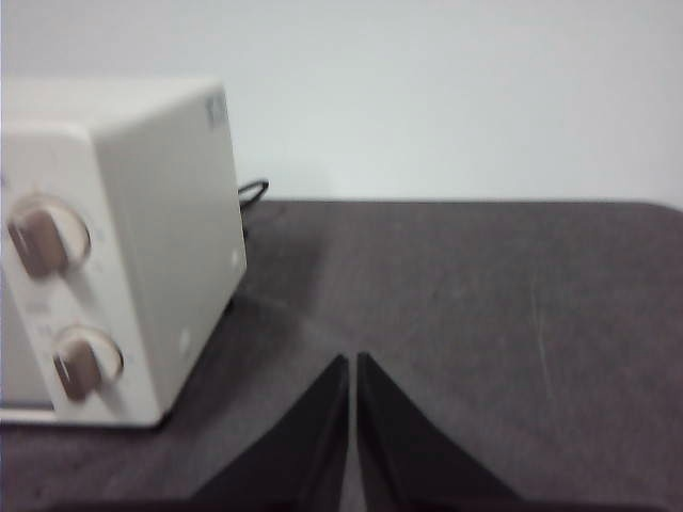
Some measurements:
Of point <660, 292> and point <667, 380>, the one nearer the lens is point <667, 380>.
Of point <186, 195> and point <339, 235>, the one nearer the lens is point <186, 195>.
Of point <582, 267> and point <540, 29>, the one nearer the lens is point <582, 267>.
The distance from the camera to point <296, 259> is 55.3 centimetres.
